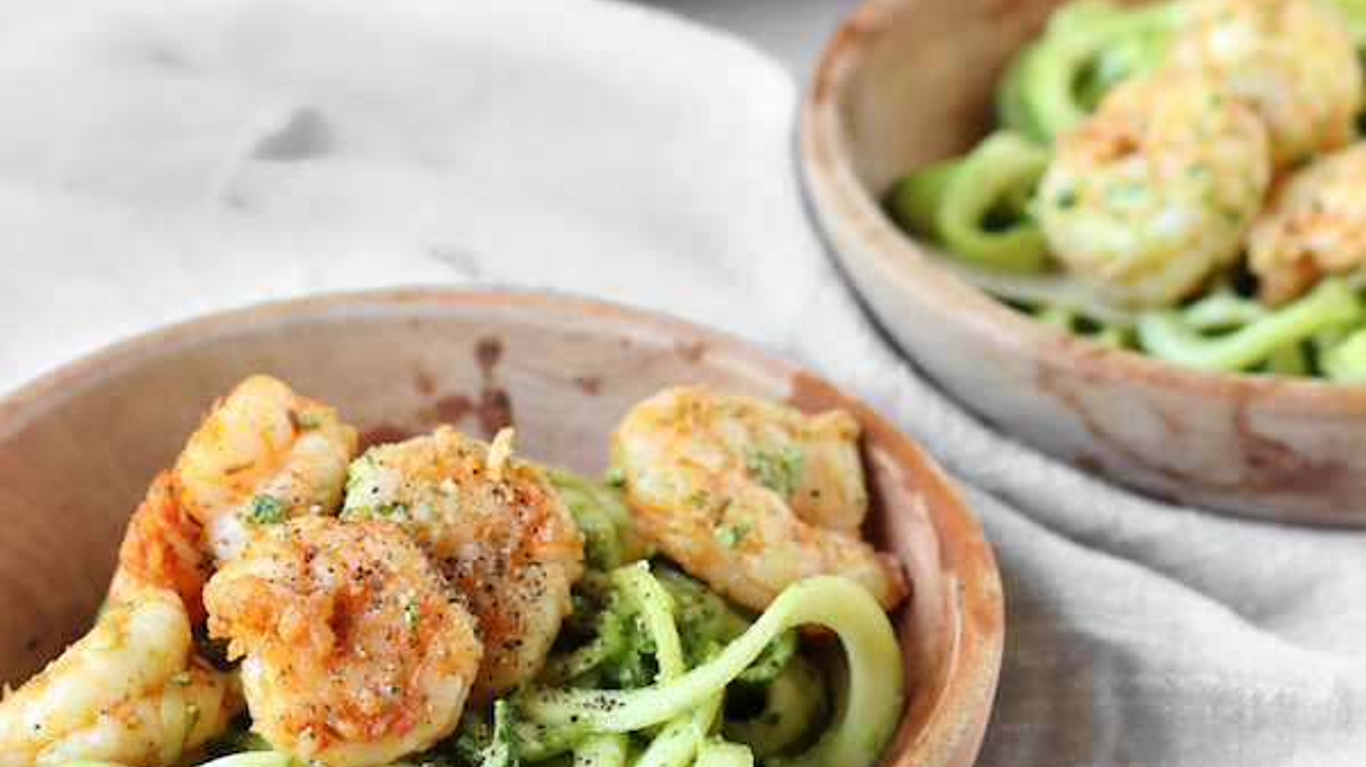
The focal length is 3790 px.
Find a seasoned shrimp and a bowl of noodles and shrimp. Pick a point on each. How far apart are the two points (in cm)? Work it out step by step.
Seasoned shrimp: at (752, 492), depth: about 54.4 cm
Bowl of noodles and shrimp: at (424, 681), depth: about 51.1 cm
Difference in the image plane: about 5.0 cm
Depth difference = 54.4 - 51.1 = 3.3 cm
Total distance = sqrt(difference in the image plane^2 + depth difference^2) = sqrt(5.0^2 + 3.3^2) = 6.0 cm
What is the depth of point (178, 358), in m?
0.586
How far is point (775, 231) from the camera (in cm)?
64.6
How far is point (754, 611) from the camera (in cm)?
55.2
